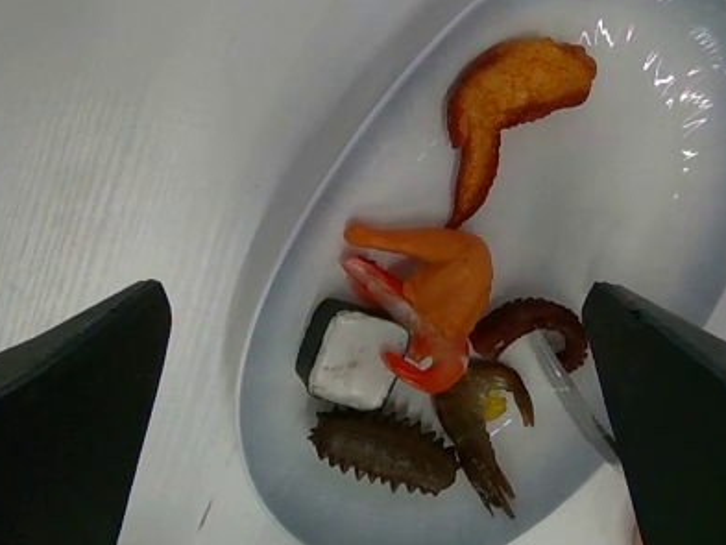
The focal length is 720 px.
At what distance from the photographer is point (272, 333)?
32.1 centimetres

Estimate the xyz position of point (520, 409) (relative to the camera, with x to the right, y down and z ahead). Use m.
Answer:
(0.077, 0.067, 0.358)

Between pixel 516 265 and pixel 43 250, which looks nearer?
pixel 43 250

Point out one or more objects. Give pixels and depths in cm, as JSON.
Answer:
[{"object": "dark-and-white cube", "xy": [351, 357], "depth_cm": 31.8}]

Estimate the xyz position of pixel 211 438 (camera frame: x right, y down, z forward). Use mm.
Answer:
(-71, 77, 347)

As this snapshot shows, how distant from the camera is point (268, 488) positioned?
12.86 inches

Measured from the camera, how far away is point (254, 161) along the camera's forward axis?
324 mm

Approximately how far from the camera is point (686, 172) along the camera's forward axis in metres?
0.352

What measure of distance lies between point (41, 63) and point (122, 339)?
22.1cm

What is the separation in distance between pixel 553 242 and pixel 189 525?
22.1 cm

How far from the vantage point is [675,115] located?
1.132 feet

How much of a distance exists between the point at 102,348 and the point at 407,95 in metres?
0.224

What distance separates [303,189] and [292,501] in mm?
140

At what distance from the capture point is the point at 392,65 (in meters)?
0.325

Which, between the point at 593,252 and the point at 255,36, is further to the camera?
the point at 593,252

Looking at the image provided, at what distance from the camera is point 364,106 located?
0.327 m

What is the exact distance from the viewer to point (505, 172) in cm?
34.0

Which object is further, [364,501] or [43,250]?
[364,501]
